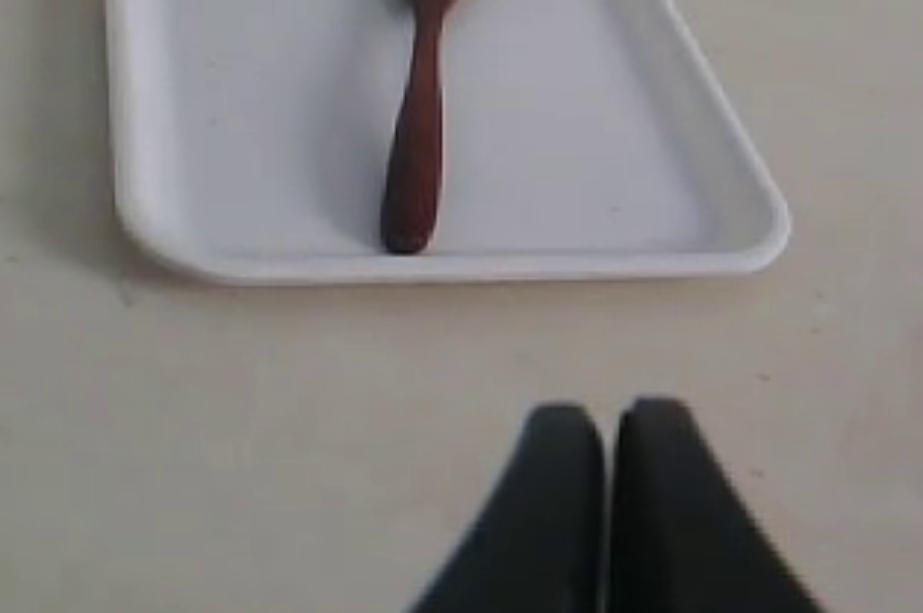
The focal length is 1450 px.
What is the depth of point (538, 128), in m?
0.47
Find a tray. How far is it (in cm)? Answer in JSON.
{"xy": [600, 151], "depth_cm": 47.0}
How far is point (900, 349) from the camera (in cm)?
43.2
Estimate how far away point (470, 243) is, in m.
0.42
